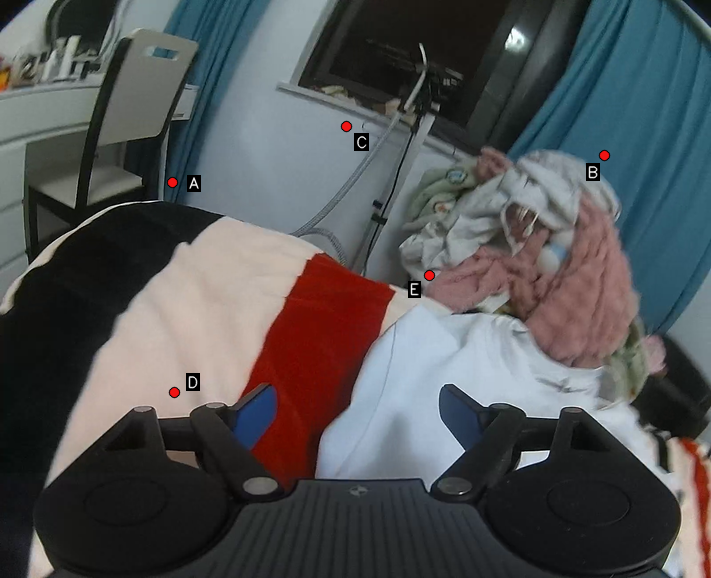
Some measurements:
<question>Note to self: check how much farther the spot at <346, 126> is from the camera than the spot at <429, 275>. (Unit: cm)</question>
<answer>28.8 cm</answer>
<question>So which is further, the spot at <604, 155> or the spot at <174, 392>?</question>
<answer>the spot at <604, 155></answer>
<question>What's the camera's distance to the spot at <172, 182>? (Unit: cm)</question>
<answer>136.7 cm</answer>
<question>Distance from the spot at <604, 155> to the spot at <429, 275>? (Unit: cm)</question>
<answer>103.9 cm</answer>
